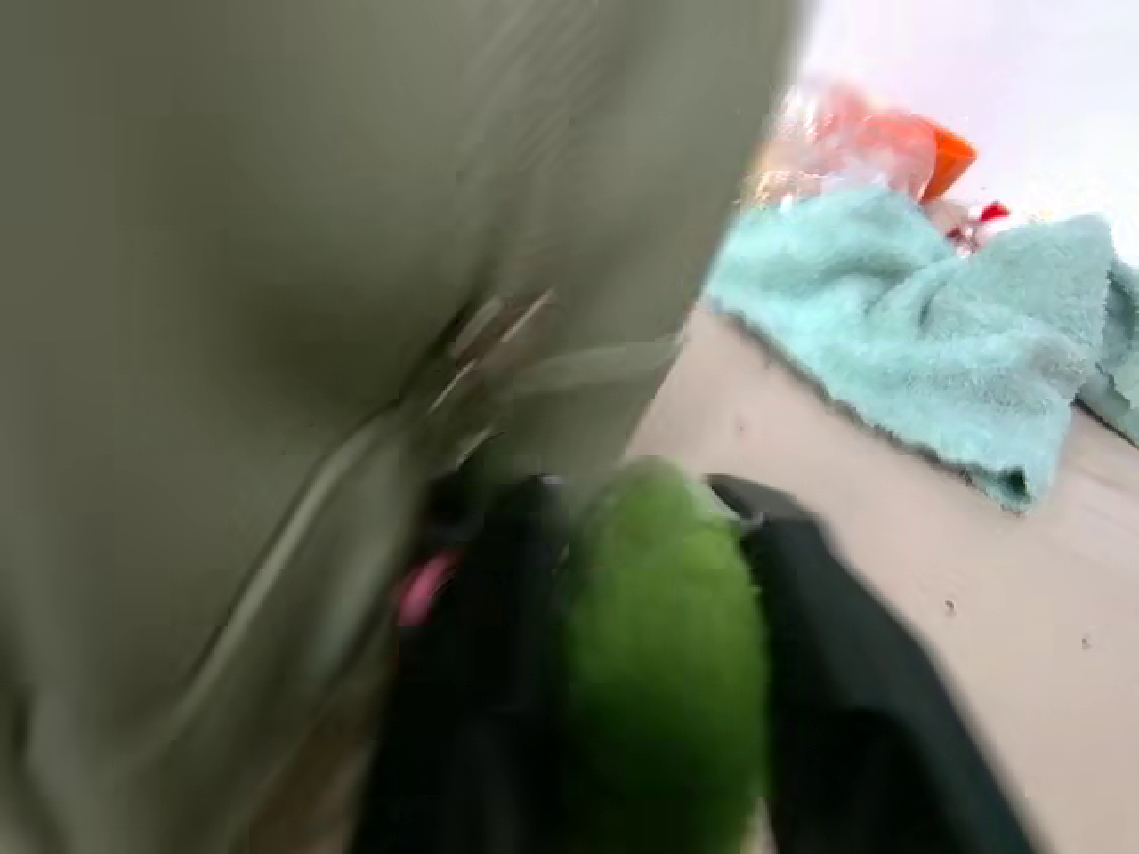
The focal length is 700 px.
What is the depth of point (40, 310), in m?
0.072
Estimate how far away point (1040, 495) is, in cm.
26.3
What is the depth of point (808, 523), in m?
0.075
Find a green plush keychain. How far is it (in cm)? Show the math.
Pixel: (662, 650)
Opposite edges: (566, 656), (766, 656)
Apparent size = 766 - 566 = 200 px
True size ≈ 1.8 cm
Depth = focal length × true size / apparent size = 700 × 1.8 / 200 = 6.3 cm
